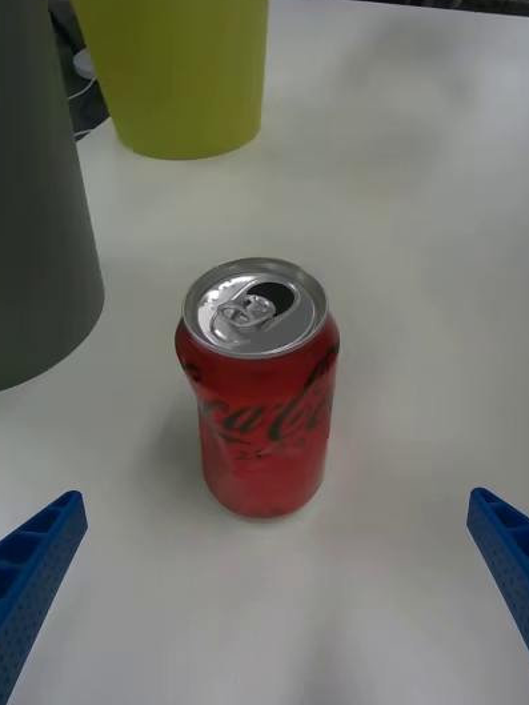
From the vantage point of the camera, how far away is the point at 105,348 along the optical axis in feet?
1.175

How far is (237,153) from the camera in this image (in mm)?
541

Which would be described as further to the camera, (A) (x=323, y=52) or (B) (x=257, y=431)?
(A) (x=323, y=52)

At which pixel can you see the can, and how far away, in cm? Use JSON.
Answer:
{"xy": [260, 387], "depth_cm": 18.6}

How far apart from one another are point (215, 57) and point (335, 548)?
42.3 cm

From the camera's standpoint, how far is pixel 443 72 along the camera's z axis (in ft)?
2.235

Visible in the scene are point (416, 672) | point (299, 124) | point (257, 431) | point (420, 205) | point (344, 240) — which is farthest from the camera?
point (299, 124)

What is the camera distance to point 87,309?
1.188 feet

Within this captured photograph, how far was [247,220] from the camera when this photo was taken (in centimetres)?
45.8

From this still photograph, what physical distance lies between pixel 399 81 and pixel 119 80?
0.370 metres

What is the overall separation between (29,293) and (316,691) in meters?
0.255

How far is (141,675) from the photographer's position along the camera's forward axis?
0.741 ft

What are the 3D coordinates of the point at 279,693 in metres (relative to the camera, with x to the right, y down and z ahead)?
(0.006, 0.145, 0.219)

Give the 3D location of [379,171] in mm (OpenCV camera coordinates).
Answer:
(113, -178, 511)

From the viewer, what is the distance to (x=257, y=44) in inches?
19.64

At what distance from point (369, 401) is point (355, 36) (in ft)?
2.264

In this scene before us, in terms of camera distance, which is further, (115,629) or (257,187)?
(257,187)

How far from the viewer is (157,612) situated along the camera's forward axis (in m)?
0.243
